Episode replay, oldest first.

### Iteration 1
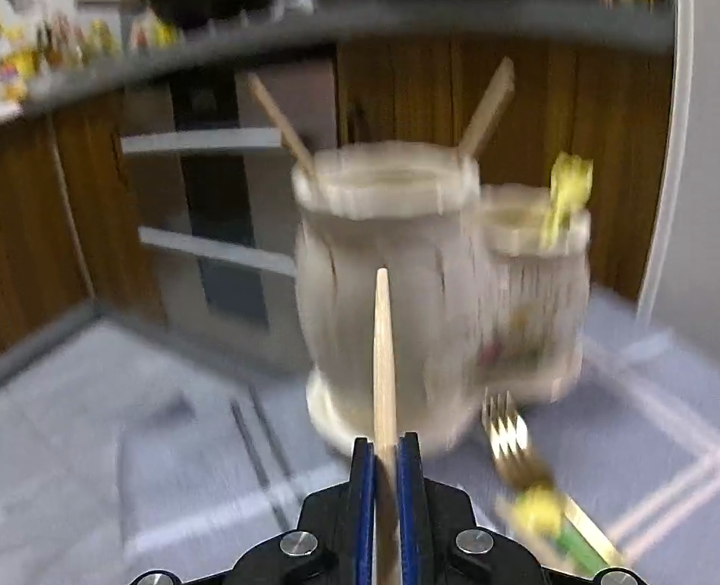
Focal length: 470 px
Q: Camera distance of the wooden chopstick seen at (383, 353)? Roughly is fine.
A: 6 inches
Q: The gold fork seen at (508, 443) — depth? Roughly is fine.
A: 10 inches
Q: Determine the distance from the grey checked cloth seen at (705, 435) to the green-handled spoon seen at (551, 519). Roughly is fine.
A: 6 inches

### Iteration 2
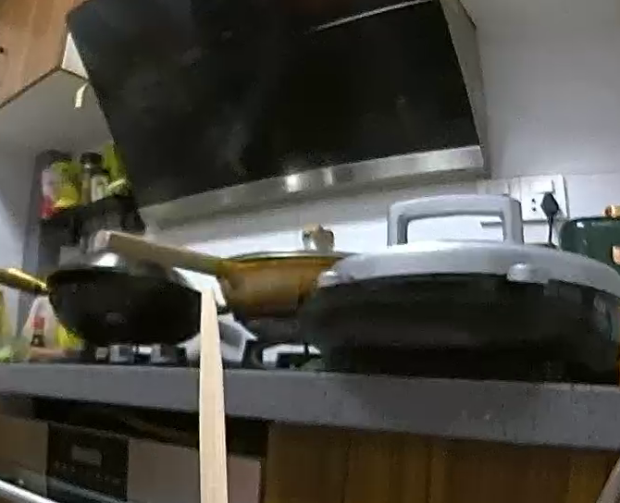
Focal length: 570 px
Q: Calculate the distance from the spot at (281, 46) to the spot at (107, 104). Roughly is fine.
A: 21 inches
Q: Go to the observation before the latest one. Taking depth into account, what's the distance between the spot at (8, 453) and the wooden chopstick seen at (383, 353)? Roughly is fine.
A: 49 inches

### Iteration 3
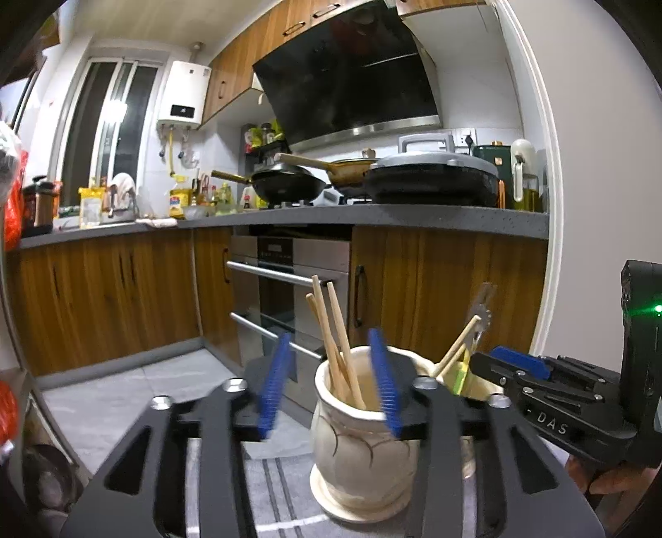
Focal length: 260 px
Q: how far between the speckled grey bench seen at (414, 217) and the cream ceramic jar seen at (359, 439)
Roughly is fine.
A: 17 inches
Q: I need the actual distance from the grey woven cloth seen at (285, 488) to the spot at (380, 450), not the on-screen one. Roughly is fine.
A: 6 inches
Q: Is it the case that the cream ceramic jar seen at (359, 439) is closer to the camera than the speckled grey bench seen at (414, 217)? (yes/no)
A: yes
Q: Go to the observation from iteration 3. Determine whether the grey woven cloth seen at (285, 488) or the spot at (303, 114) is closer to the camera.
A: the grey woven cloth seen at (285, 488)
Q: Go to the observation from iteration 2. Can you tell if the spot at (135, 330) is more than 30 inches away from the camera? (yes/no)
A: yes
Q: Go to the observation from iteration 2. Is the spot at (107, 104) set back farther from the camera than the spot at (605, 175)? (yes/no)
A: yes
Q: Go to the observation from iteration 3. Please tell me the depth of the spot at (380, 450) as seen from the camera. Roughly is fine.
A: 5 inches
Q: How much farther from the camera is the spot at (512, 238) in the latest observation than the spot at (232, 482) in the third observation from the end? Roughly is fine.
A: 5 inches
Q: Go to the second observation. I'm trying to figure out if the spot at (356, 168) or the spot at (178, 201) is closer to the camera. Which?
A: the spot at (356, 168)
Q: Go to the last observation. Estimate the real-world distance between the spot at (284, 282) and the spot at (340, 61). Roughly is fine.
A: 39 inches
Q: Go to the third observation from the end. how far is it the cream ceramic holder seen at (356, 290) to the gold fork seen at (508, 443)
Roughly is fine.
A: 5 inches
